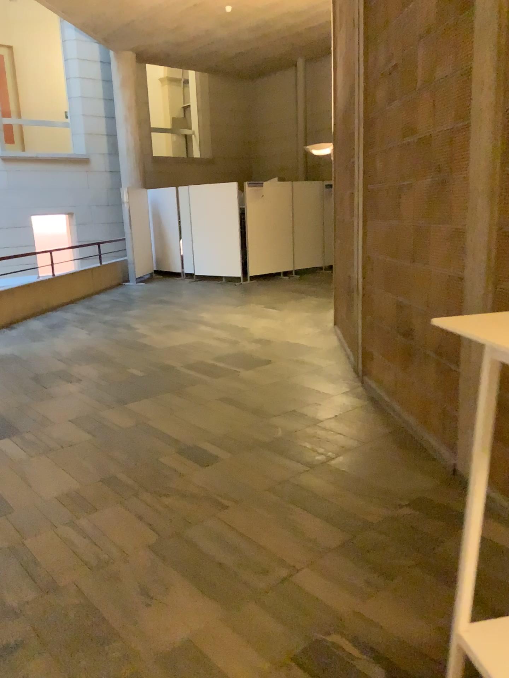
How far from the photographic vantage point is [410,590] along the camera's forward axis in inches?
85.0

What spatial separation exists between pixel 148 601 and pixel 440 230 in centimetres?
235

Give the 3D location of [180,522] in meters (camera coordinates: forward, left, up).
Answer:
(2.72, 0.35, -0.92)

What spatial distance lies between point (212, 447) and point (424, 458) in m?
1.27

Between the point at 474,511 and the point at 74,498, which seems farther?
the point at 74,498

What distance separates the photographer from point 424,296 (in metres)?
3.42

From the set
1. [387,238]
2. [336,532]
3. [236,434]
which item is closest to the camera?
[336,532]

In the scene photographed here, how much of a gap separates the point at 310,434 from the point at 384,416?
0.64 meters

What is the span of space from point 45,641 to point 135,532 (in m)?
0.69

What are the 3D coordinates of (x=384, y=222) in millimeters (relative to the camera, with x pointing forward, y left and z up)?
(4059, -941, 784)

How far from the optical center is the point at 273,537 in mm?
2553

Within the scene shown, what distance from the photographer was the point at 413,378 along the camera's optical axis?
3631 millimetres

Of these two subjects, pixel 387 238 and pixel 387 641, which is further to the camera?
pixel 387 238

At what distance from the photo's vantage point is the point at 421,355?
3.48 meters

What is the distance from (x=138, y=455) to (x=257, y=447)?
734 millimetres

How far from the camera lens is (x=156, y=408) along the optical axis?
4277 millimetres

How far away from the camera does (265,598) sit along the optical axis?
7.11ft

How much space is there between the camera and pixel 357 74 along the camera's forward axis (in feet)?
14.8

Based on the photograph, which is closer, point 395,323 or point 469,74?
point 469,74

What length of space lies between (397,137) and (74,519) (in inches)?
116

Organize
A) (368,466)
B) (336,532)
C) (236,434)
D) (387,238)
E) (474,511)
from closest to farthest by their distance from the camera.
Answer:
1. (474,511)
2. (336,532)
3. (368,466)
4. (236,434)
5. (387,238)

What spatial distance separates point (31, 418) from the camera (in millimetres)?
4168

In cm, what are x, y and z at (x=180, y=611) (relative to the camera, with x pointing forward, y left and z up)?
(212, 27, -105)
